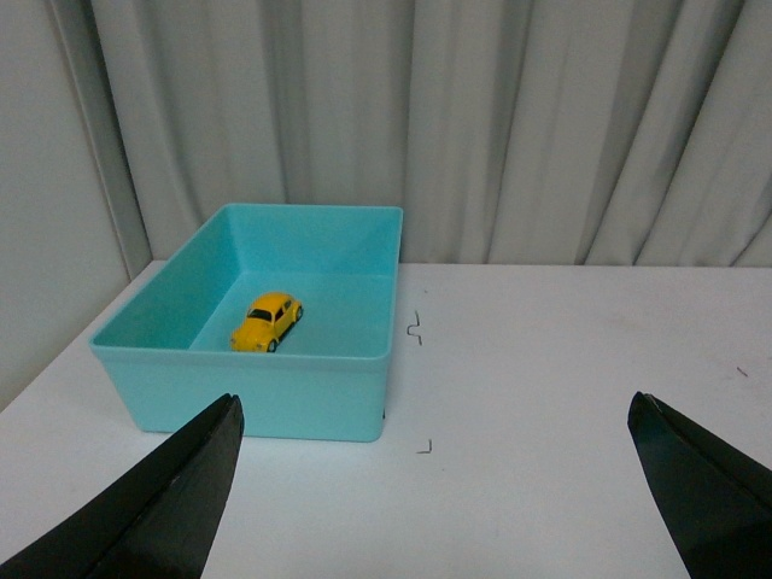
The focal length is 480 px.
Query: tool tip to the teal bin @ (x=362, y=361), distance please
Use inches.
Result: Around 10.1 inches
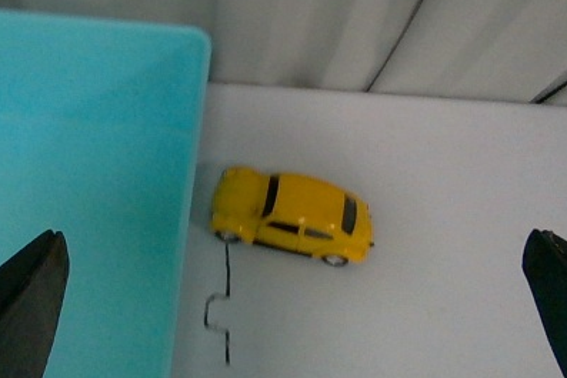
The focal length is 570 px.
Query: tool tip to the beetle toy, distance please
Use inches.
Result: Around 9.7 inches
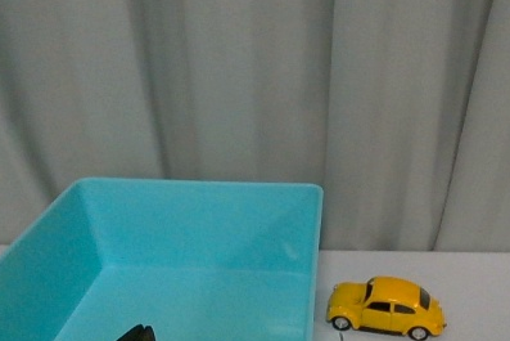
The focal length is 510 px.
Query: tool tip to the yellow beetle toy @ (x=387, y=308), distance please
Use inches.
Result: Around 14.1 inches
